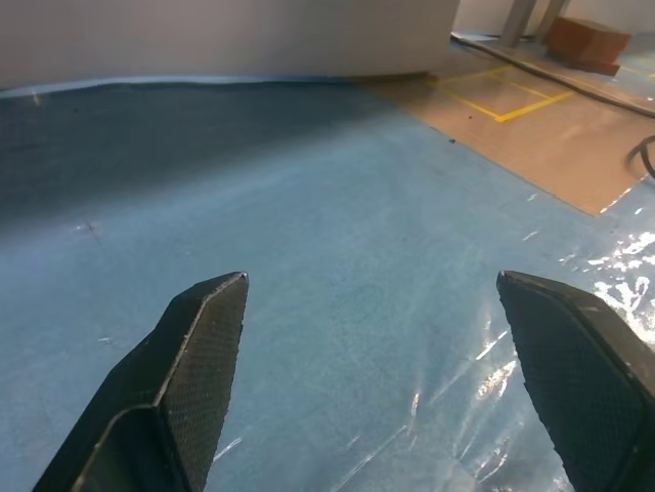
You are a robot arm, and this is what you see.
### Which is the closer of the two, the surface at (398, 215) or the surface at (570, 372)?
The surface at (570, 372)

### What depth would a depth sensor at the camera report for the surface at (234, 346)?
About 0.094 m

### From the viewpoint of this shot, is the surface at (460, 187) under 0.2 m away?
No

